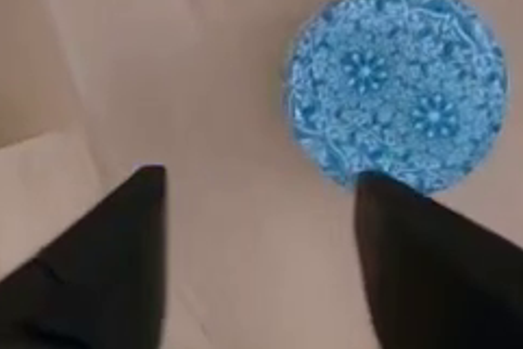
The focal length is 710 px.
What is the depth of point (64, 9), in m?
0.237
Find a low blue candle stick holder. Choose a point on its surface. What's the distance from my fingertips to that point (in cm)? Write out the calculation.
Where the fingertips would meet: at (272, 204), depth ≈ 10.9 cm
Low blue candle stick holder: at (400, 85), depth ≈ 19.6 cm
Forward = object depth − fingertip depth = 19.6 − 10.9 = 8.7 cm
Right of the fingertips ≈ 4.4 cm
Down from the fingertips ≈ -1.8 cm
Distance = √(forward² + right² + down²) = √(8.7² + 4.4² + (-1.8)²) = 9.9 cm
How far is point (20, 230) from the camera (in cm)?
24.6
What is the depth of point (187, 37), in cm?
23.6
